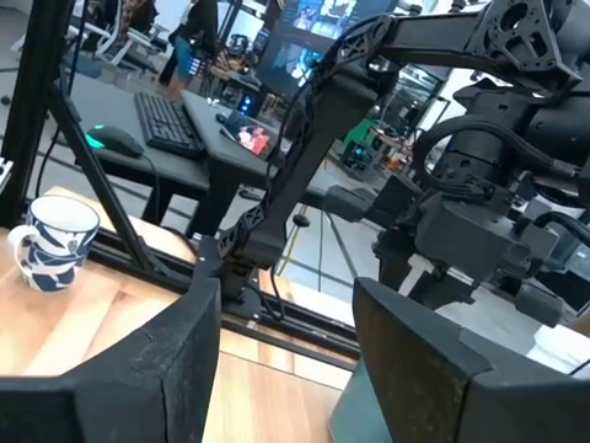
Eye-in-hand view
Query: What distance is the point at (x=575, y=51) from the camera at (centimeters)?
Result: It's roughly 29.0 cm from the lens.
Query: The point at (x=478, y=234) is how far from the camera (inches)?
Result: It's roughly 10.0 in from the lens.
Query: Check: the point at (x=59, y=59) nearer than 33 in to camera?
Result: yes
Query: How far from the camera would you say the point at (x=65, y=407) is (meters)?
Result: About 0.034 m from the camera.
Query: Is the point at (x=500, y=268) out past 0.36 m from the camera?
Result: no
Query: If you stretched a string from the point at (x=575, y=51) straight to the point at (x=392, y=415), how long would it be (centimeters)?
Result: Straight line: 30.5 cm.
